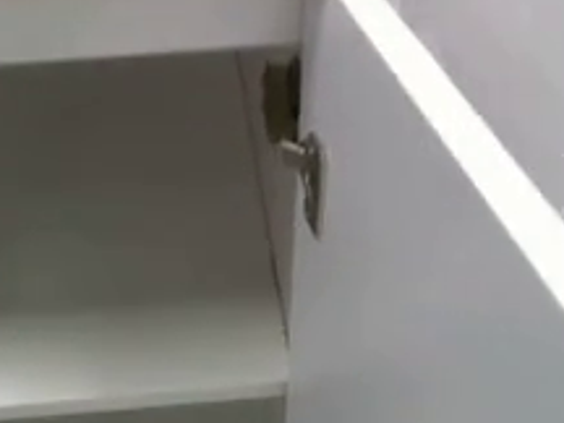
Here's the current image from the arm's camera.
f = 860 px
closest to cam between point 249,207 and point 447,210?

point 447,210

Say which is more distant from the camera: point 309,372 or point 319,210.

point 309,372

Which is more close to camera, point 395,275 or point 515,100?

point 395,275

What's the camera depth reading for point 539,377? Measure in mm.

251 millimetres

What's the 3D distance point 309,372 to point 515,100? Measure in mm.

850 millimetres

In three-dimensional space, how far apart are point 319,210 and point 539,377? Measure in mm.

189 millimetres

